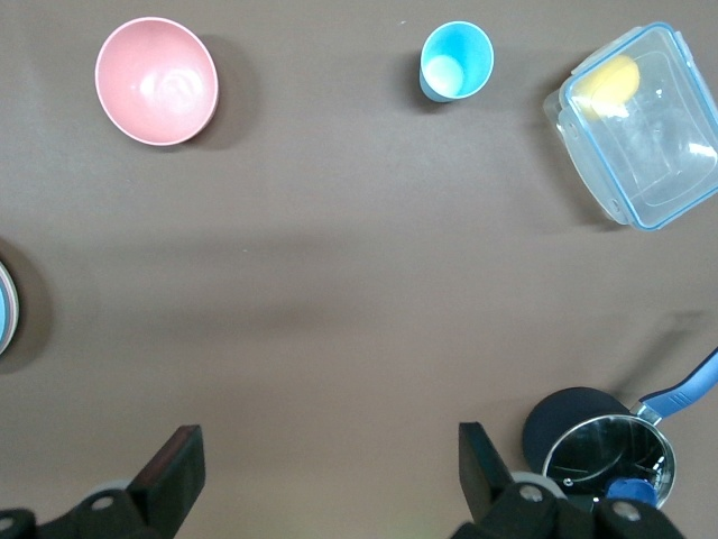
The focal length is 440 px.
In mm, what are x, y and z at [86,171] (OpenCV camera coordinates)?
(-350, -128, 549)

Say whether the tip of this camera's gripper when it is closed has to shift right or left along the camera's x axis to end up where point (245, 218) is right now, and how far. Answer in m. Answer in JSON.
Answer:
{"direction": "left", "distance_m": 0.141}

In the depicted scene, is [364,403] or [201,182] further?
[364,403]

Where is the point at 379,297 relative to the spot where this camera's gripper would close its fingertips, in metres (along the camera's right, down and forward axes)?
(0.035, -0.025, 0.422)

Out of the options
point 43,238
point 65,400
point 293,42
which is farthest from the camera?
point 65,400

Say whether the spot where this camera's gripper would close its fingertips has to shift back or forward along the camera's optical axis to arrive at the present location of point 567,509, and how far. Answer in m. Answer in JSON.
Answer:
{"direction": "back", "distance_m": 0.060}

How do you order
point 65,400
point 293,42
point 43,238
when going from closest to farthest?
point 293,42 < point 43,238 < point 65,400

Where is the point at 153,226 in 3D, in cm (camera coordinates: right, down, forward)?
(-27.2, -5.9, 56.3)

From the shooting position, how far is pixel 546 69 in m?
0.536

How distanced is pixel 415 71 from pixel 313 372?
41.6cm

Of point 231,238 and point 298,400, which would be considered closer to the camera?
point 231,238

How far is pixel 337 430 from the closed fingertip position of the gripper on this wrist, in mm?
489

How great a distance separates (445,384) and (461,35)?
445 mm

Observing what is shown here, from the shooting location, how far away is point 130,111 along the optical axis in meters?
0.511

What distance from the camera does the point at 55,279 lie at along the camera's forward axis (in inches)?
22.56

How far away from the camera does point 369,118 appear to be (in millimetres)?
543

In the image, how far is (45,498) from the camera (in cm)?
63.3

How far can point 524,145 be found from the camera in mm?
553

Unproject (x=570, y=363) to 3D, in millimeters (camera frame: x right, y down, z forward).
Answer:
(294, 130, 609)

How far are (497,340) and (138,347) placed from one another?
1.625 ft

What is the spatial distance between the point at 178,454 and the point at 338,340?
0.469 m

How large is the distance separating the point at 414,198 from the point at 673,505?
0.609 m

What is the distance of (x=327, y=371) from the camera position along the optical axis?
60.4 centimetres

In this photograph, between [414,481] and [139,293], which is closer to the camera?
[139,293]

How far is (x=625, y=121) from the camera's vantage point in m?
0.505

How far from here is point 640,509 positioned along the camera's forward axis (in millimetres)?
94

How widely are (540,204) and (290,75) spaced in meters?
0.359
